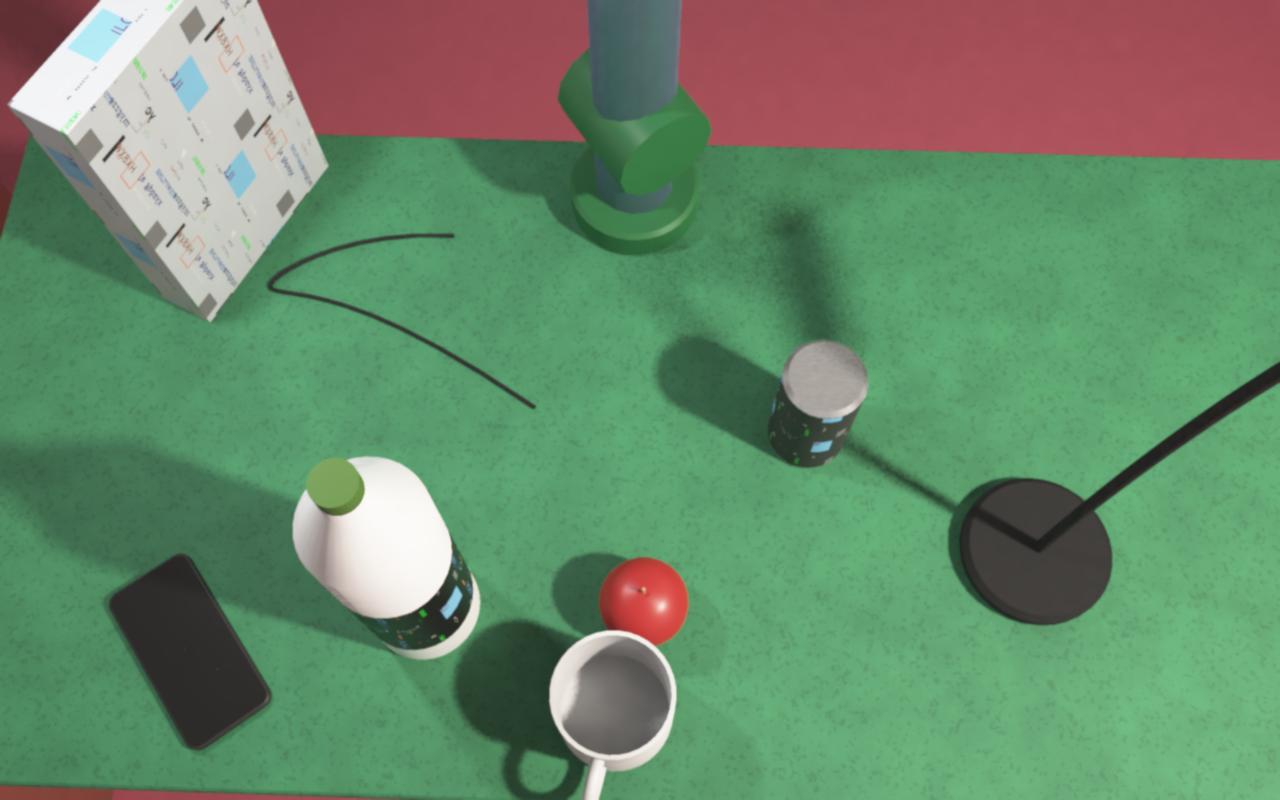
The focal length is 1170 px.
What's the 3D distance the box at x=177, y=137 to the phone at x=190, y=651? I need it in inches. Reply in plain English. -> Straight-line distance, the box at x=177, y=137 to the phone at x=190, y=651: 15.8 inches.
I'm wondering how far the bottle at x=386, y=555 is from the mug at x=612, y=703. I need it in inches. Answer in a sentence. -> The mug at x=612, y=703 and the bottle at x=386, y=555 are 11.2 inches apart.
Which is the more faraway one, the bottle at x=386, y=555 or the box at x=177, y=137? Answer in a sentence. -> Ranking the bottle at x=386, y=555 and the box at x=177, y=137 by depth, the farther comes out as the box.
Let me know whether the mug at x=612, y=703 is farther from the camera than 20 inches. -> Yes
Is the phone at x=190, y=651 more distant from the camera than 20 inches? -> Yes
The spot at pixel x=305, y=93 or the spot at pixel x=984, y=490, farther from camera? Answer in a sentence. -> In this photo, of the spot at pixel x=305, y=93 and the spot at pixel x=984, y=490, the more distant one is the spot at pixel x=305, y=93.
